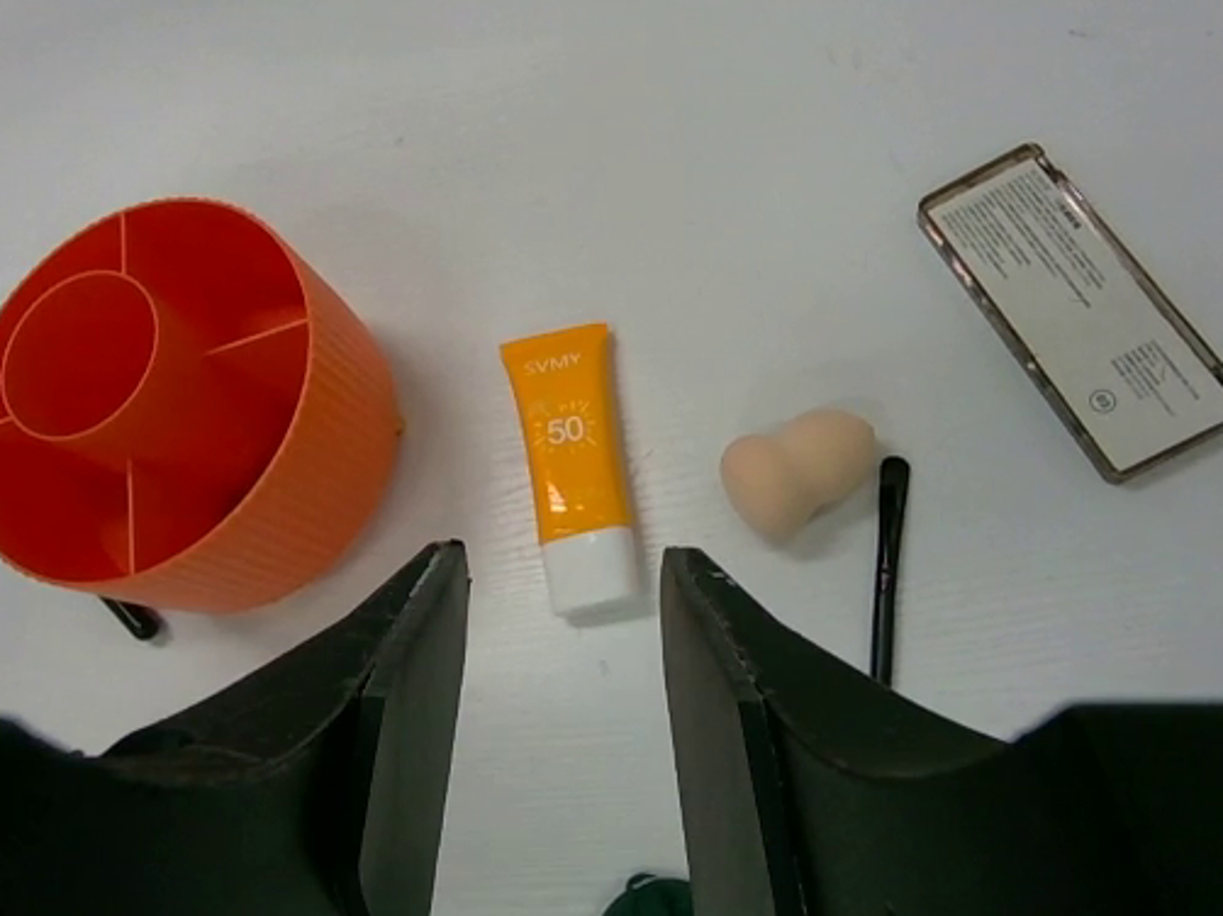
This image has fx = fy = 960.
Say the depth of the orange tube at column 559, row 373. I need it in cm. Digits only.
38.2
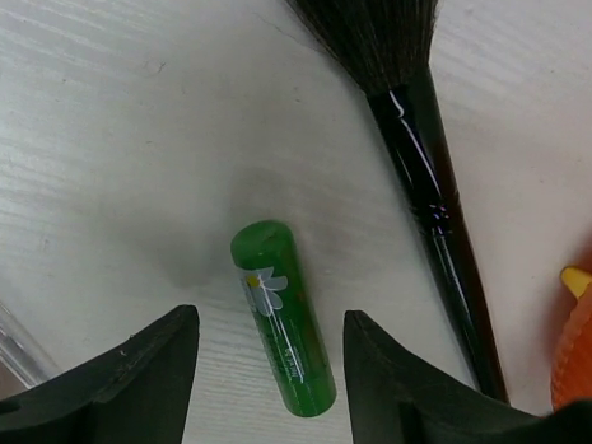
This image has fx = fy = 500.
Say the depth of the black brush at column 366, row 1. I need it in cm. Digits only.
10.7
